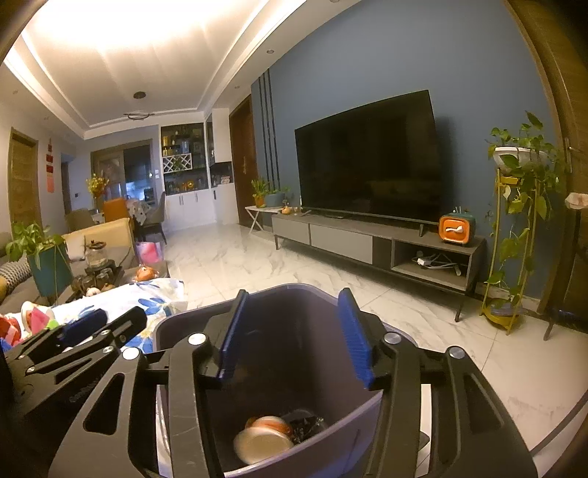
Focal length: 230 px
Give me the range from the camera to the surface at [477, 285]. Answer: About 1.10 m
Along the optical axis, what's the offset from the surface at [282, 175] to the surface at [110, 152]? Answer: About 0.60 m
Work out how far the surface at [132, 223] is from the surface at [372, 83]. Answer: About 3.33 m
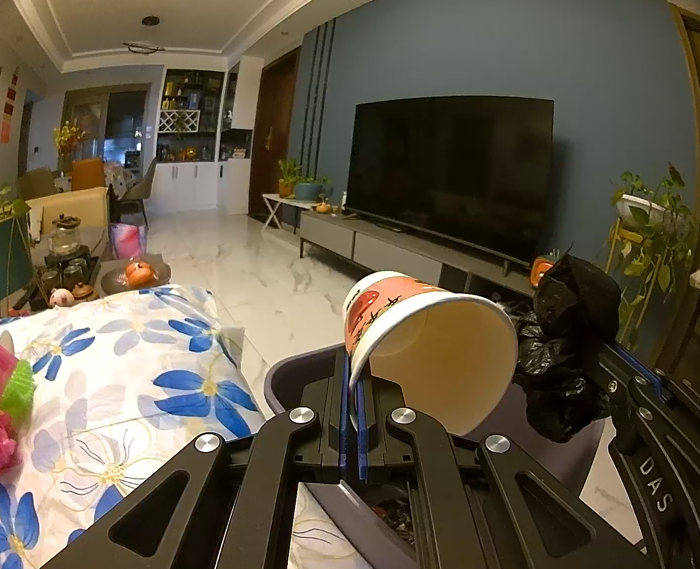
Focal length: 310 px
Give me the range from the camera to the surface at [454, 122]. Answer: About 1.46 m
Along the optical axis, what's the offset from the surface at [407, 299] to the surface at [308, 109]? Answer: About 2.70 m
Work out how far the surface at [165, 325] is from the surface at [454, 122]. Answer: About 1.70 m
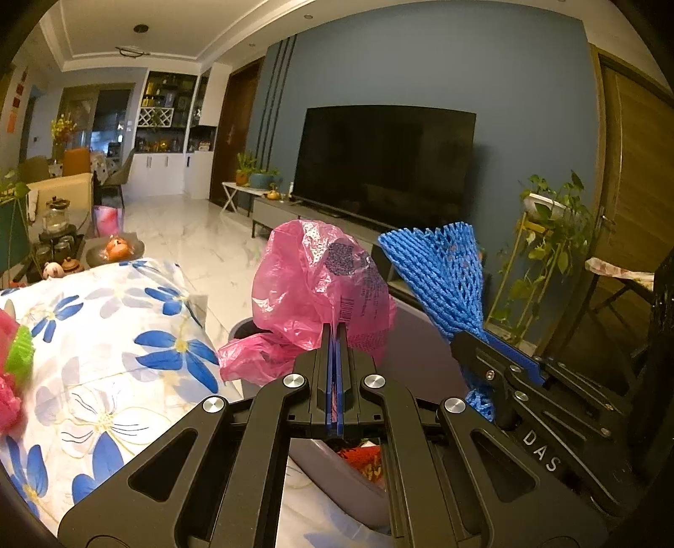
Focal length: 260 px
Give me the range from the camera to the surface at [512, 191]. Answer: About 1.22 m
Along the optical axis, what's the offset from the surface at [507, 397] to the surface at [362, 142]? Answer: About 1.60 m
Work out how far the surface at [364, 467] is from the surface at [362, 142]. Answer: About 1.85 m
